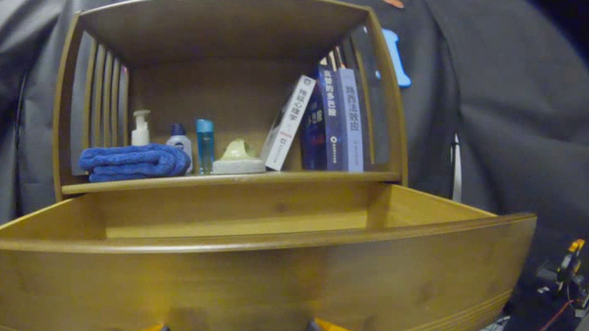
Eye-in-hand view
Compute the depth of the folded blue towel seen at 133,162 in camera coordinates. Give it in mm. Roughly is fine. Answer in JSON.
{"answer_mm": 378}
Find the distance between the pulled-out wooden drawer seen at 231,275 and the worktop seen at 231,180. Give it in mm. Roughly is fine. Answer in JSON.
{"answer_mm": 255}
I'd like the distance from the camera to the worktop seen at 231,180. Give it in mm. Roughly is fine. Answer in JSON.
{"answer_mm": 369}
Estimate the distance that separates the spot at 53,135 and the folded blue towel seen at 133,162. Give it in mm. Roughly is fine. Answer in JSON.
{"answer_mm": 143}
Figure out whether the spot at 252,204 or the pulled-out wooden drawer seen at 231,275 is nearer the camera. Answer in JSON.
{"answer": "pulled-out wooden drawer seen at 231,275"}
